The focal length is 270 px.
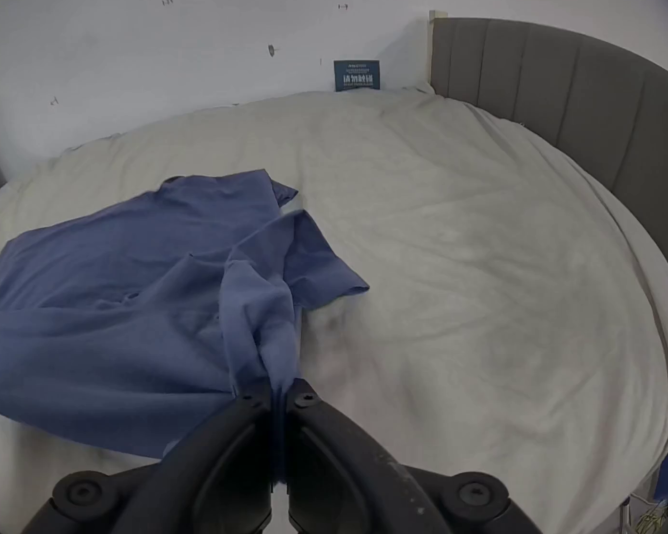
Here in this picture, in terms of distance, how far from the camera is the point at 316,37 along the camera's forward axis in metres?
0.74

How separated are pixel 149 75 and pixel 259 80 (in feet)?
1.41

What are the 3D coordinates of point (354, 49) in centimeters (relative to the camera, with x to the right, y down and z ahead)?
(11.3, -79.1, 79.5)

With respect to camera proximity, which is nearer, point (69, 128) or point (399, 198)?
point (399, 198)

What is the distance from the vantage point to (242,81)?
31.72 inches

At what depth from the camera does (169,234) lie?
25.7 cm

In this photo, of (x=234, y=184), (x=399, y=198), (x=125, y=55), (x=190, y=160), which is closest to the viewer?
(x=234, y=184)

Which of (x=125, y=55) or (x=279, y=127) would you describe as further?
(x=125, y=55)

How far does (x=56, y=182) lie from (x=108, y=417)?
80.1 centimetres

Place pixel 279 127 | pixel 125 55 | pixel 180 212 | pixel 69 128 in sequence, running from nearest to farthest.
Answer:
pixel 180 212, pixel 279 127, pixel 125 55, pixel 69 128

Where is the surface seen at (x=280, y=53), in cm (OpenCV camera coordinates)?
(-15.6, -75.9, 76.4)

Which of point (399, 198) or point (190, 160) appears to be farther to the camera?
point (190, 160)

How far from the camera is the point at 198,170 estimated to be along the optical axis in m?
0.41

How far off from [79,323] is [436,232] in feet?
1.19

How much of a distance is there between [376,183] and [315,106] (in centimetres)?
46.2

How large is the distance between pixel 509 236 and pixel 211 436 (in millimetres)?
340

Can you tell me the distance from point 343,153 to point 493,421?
0.40m

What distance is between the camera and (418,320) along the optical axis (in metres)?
0.22

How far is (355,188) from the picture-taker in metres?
0.35

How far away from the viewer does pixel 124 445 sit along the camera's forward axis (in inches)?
4.47

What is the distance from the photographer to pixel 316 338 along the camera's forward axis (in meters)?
0.21

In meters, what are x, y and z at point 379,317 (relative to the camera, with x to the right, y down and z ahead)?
(0.039, 0.042, 0.225)

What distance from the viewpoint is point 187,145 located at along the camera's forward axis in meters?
0.51
